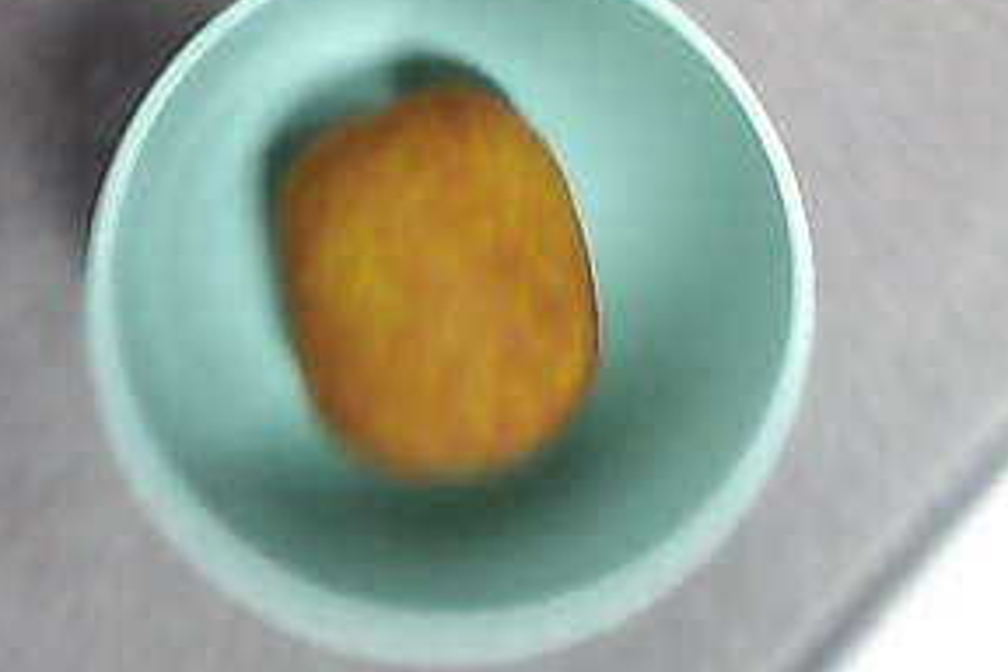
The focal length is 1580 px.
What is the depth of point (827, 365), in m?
0.33
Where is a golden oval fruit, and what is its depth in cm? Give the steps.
Location: (435, 278)
Opposite edges: (378, 107), (498, 469)
Size in pixels = √((498 − 378)² + (469 − 107)²) = 381 px
True size ≈ 6.8 cm
Distance from the camera = focal length × true size / size in pixels = 1580 × 6.8 / 381 = 28.2 cm
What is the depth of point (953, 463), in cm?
33.6
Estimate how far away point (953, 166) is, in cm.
33.6
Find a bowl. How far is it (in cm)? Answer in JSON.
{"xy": [176, 411], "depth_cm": 27.0}
